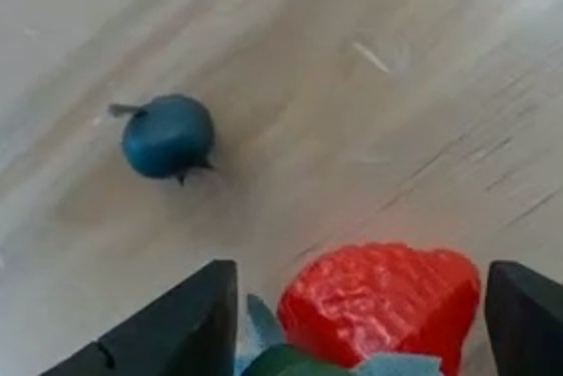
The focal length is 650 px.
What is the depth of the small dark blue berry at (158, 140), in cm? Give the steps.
Real span ≈ 1.4 cm
Endpoints: (123, 147), (212, 131)
Span in the image = √((212 − 123)² + (147 − 131)²) = 90 px
Depth = focal length × real span / span in the image = 650 × 1.4 / 90 = 10.1 cm
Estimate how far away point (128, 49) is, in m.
0.111
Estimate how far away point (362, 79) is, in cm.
11.3
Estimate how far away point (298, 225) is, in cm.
11.8
